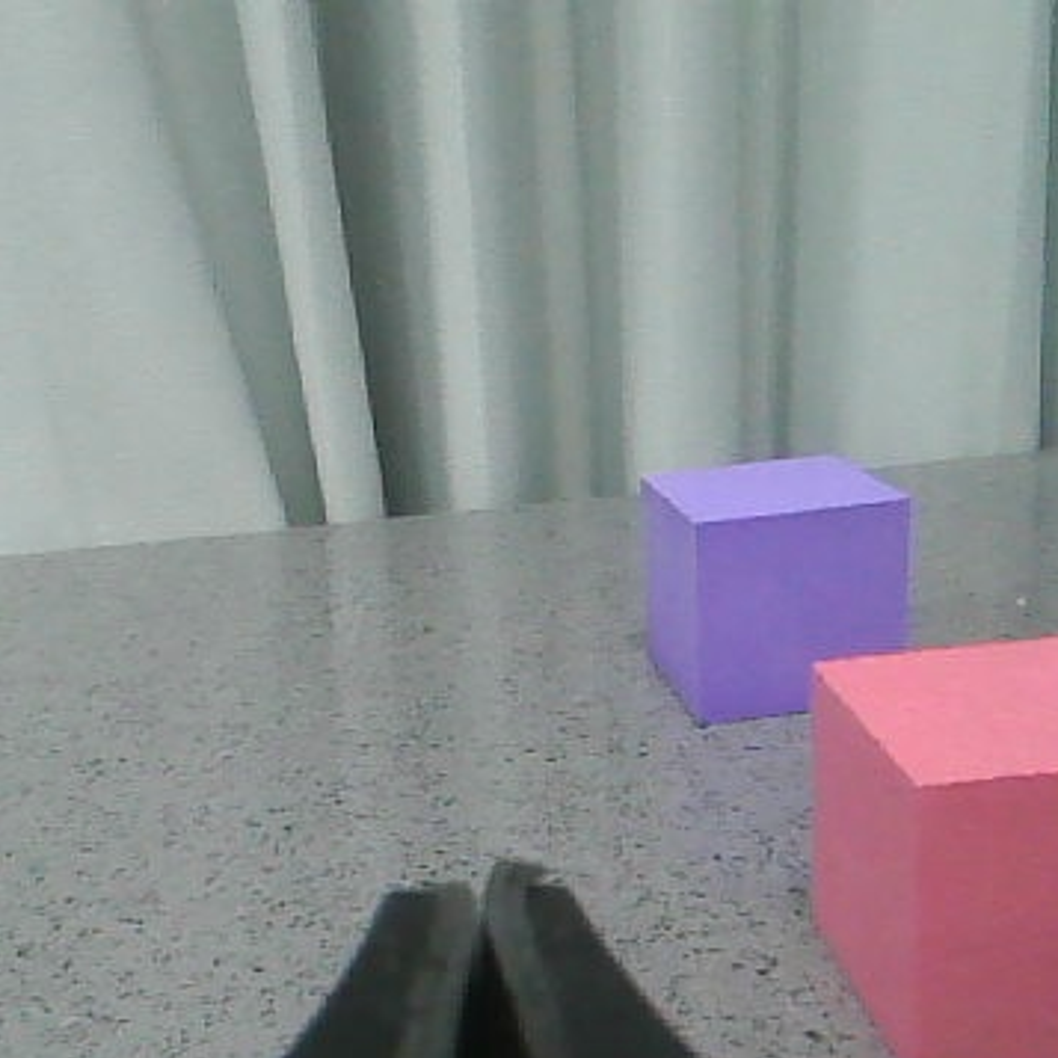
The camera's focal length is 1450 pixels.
more distant of the purple cube at x=777, y=561 / the pinkish-red cube at x=1041, y=816 = purple cube
the purple cube at x=777, y=561 measured width (cm) = 7.7
